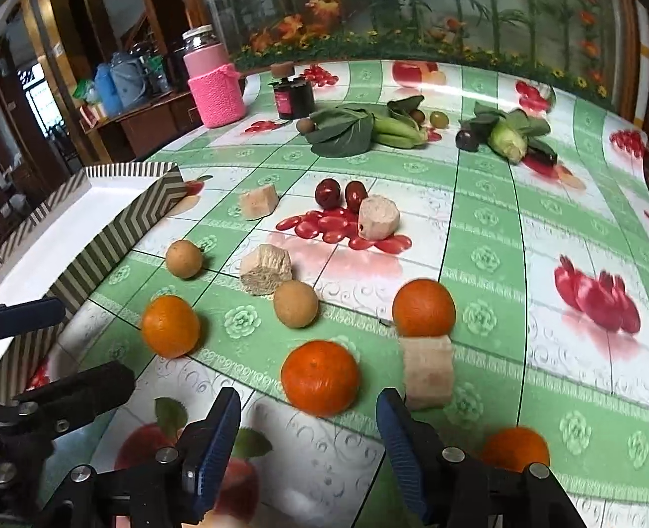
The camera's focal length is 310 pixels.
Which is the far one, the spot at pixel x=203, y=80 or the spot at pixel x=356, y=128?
The spot at pixel x=203, y=80.
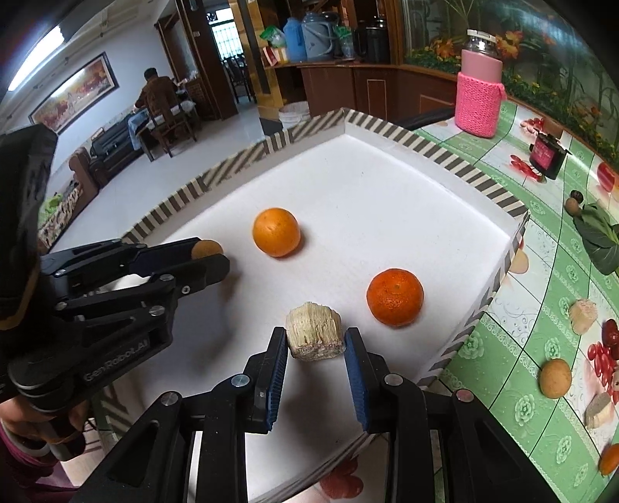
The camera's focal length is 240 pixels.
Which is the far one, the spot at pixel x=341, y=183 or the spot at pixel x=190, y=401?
The spot at pixel x=341, y=183.
